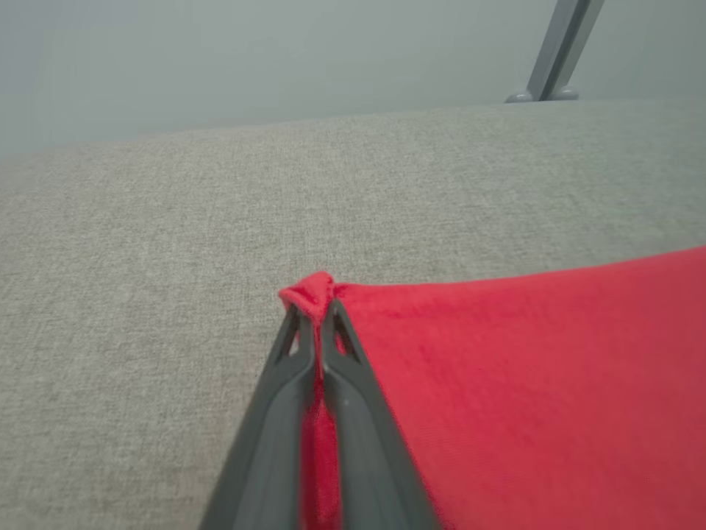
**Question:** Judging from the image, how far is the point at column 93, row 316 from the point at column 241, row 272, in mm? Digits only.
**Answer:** 60

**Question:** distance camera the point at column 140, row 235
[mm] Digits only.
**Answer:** 164

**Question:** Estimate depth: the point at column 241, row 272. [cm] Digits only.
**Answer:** 14.7

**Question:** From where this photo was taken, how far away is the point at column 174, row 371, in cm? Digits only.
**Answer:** 12.0

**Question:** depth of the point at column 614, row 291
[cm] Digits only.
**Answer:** 13.9

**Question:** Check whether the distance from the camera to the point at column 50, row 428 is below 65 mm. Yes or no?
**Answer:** No.

